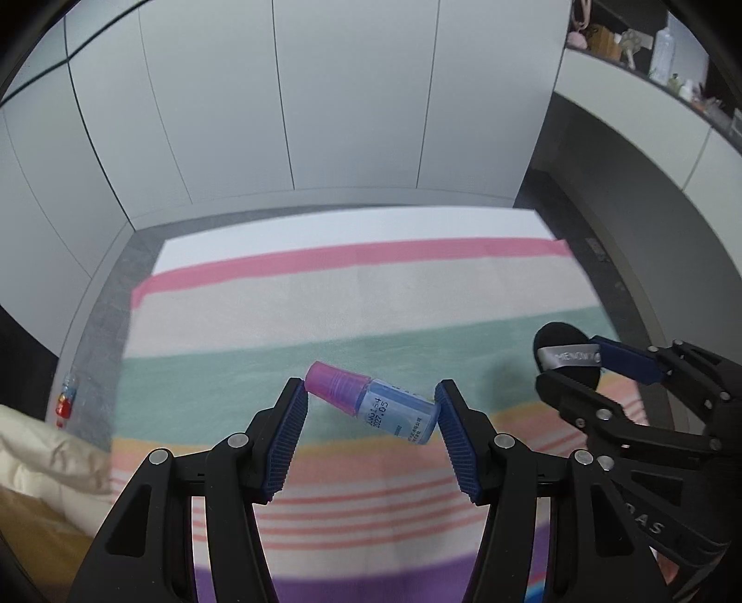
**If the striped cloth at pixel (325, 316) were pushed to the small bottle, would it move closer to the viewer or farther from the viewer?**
Closer.

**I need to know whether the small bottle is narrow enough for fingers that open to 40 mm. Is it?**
Yes.

